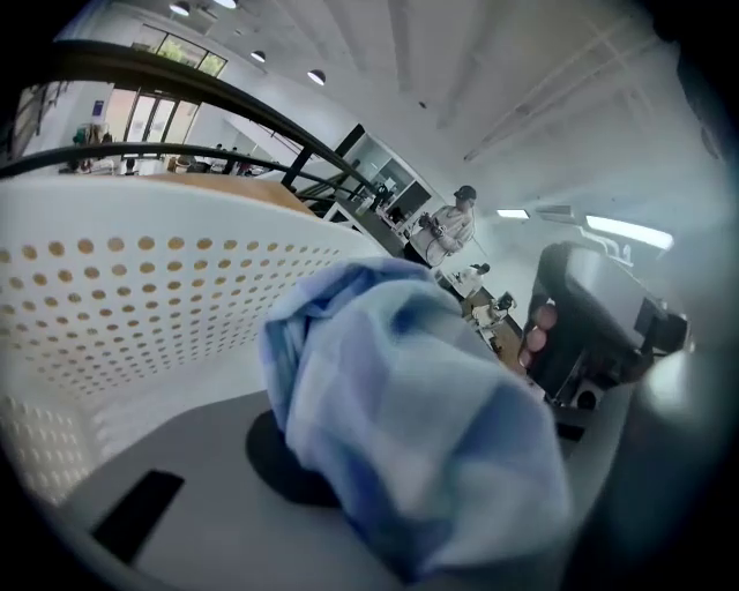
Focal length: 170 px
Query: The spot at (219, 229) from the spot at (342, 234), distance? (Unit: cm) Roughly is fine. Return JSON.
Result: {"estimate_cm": 11}
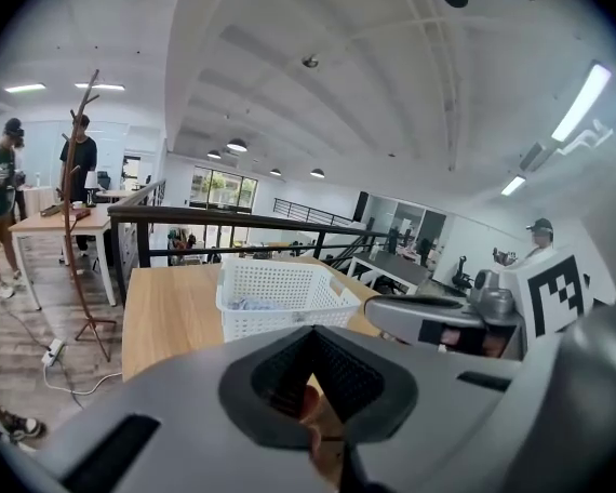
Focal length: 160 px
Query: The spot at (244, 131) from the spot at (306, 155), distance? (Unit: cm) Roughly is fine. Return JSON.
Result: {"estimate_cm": 281}
